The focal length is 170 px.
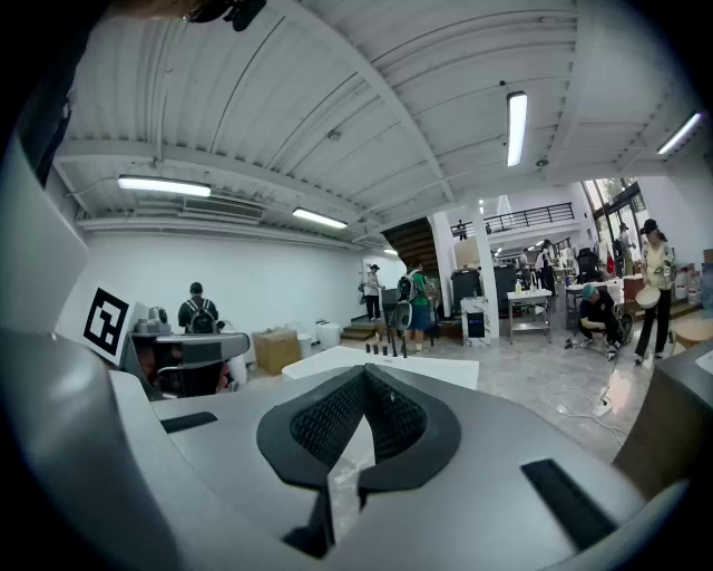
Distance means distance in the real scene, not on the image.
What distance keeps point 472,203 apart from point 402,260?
2.83 metres

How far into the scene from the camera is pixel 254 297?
3.08 meters

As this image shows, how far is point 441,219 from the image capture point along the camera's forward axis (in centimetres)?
432.3

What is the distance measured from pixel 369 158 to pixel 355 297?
4.13 metres

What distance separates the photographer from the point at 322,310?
4.37 metres

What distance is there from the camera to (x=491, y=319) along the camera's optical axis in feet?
8.52

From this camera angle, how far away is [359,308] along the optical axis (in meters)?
5.53

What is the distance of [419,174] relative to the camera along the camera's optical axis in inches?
95.60

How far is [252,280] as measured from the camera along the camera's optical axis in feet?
10.13

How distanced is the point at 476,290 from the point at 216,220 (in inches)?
194.41

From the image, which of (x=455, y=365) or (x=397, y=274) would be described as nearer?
(x=455, y=365)

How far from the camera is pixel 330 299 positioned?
15.186ft

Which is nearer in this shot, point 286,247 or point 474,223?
point 474,223

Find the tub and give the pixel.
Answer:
(423, 367)

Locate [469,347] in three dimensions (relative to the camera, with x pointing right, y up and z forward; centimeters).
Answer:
(182.1, -110.3, 249.0)

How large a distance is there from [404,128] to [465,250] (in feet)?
12.74

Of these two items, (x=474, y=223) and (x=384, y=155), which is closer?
(x=384, y=155)

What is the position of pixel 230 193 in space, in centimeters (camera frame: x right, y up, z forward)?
(-203.4, 137.0, 202.7)
